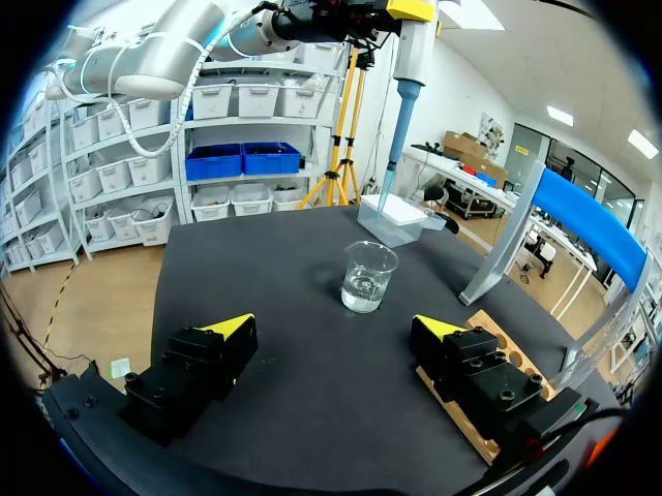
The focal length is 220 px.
[request] What's the distance from my viewpoint to the spot at x=481, y=281? Report lengths in feet.
[reply] Maybe 1.0 feet.
[request] What's the distance from my viewpoint to the spot at x=295, y=303? Report lengths in feet.
[reply] Maybe 1.0 feet.
[request] What's the distance from my viewpoint to the spot at x=419, y=148? Report lengths in feet.
[reply] Maybe 6.9 feet.
[request] What's the distance from my viewpoint to the spot at x=441, y=69? Report lengths in feet.
[reply] Maybe 6.9 feet.
[request] What's the distance from my viewpoint to the spot at x=508, y=346? Report lengths in feet.
[reply] Maybe 0.5 feet.
[request] What's the distance from my viewpoint to the spot at x=498, y=153? Report lengths in feet.
[reply] Maybe 12.2 feet.
[request] What is the true 3D distance from the spot at x=441, y=69 to the spot at x=419, y=148? Report lengths in feet.
[reply] My estimate is 5.0 feet.
